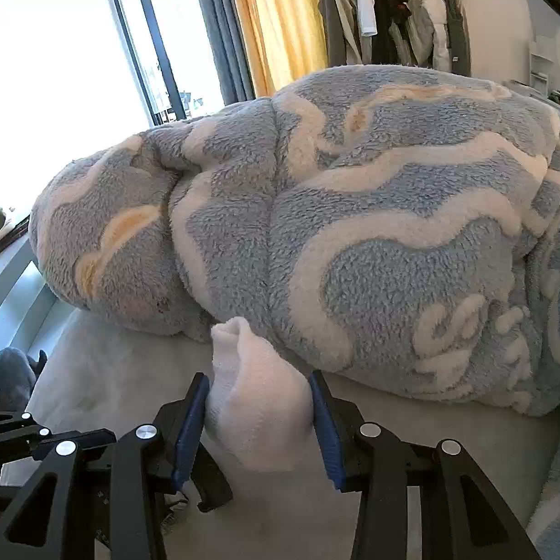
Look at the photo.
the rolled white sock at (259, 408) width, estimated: 3.8 cm
